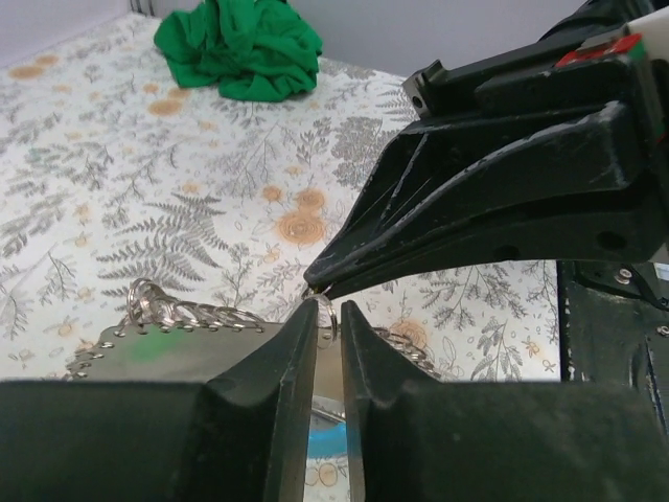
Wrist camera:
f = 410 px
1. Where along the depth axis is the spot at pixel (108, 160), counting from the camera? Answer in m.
~0.415 metres.
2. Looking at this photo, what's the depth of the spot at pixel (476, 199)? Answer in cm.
~13.3 centimetres.
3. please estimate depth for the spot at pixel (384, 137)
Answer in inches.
~19.5 inches.
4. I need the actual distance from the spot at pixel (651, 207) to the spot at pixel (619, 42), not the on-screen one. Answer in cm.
~4.5 centimetres.
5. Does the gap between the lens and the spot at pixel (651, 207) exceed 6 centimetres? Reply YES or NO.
YES.
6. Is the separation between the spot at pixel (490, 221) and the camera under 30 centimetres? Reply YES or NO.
YES.
